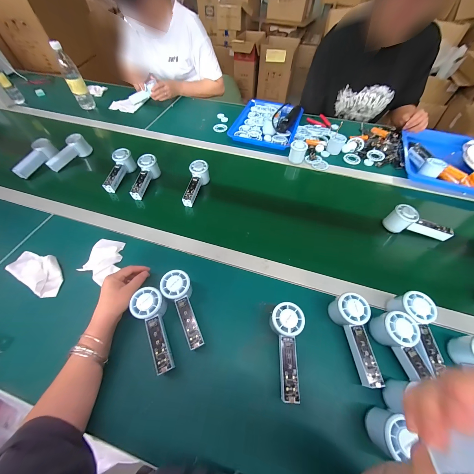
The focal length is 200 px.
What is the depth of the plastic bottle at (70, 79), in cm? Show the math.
Endpoints: (52, 40), (90, 110)
Real size ≈ 34.1 cm
Size in pixels = √((90 - 52)² + (110 - 40)²) = 80 px
Distance = focal length × real size / size in pixels = 200 × 34.1 / 80 = 85.2 cm
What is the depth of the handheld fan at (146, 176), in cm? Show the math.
Endpoints: (151, 154), (140, 200)
Real size ≈ 15.4 cm
Size in pixels = √((151 - 140)² + (200 - 154)²) = 47 px
Distance = focal length × real size / size in pixels = 200 × 15.4 / 47 = 65.5 cm
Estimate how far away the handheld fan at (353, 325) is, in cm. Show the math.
Endpoints: (341, 294), (384, 385)
Real size ≈ 19.1 cm
Size in pixels = √((384 - 341)² + (385 - 294)²) = 101 px
Distance = focal length × real size / size in pixels = 200 × 19.1 / 101 = 37.8 cm
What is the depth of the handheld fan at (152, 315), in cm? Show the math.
Endpoints: (140, 289), (174, 368)
Real size ≈ 16.2 cm
Size in pixels = √((174 - 140)² + (368 - 289)²) = 86 px
Distance = focal length × real size / size in pixels = 200 × 16.2 / 86 = 37.7 cm
